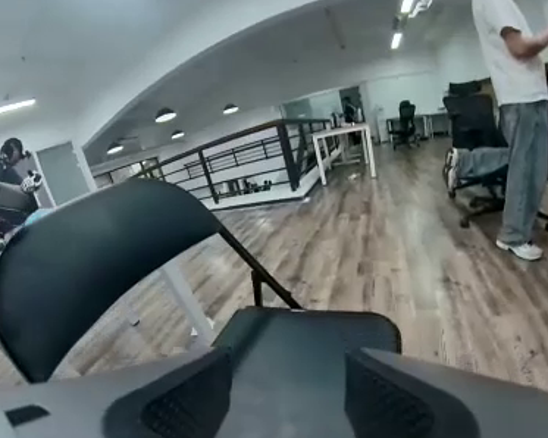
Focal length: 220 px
Input: what is distance between point (250, 249) and point (472, 163)
Options: 40.3 centimetres | 81.9 centimetres | 337.8 centimetres | 166.4 centimetres
Output: 166.4 centimetres
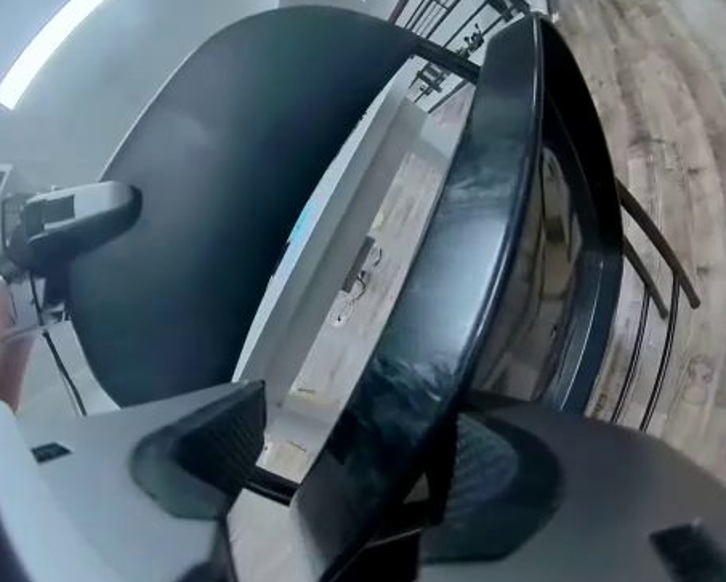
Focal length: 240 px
Input: what is distance between point (436, 135) and point (407, 111)
Options: 3.4 centimetres | 7.3 centimetres
Output: 7.3 centimetres
